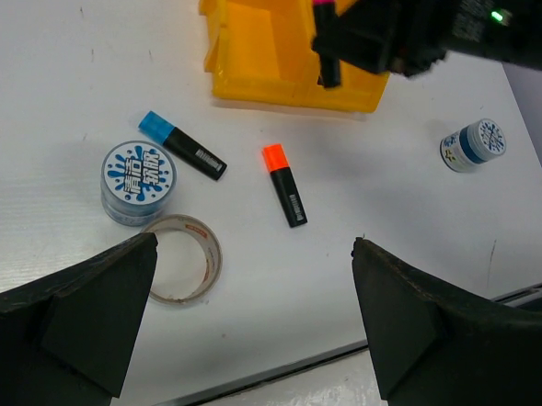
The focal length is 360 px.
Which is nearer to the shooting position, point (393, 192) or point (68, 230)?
point (68, 230)

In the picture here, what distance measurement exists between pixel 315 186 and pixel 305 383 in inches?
9.28

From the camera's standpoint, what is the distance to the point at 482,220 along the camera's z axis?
1.949ft

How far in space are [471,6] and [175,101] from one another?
311 mm

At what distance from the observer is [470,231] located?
575mm

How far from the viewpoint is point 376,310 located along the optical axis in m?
0.12

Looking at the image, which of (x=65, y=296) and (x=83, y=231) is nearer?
(x=65, y=296)

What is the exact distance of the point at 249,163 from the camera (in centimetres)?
44.4

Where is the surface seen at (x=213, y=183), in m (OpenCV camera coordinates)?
(-0.067, -0.023, 0.417)

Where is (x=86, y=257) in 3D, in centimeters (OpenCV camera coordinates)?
(-17.6, 5.2, 34.1)

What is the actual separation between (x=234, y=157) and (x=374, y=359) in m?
0.35

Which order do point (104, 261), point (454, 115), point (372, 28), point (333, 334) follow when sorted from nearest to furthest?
point (104, 261) < point (372, 28) < point (333, 334) < point (454, 115)

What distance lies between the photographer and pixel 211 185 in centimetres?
41.5

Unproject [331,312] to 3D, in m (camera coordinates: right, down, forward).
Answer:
(0.073, 0.132, 0.434)

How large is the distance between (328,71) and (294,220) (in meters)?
0.18

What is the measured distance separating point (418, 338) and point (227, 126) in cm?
39.4

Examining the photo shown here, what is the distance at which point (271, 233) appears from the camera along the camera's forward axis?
1.408 feet

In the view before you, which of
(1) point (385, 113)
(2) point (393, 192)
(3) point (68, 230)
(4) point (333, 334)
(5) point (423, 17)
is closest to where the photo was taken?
(5) point (423, 17)

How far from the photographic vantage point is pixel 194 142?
1.331ft

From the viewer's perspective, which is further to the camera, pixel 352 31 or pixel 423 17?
pixel 352 31

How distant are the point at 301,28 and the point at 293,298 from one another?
33.1 cm

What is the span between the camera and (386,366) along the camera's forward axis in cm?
10.5

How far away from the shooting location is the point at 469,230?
0.57m
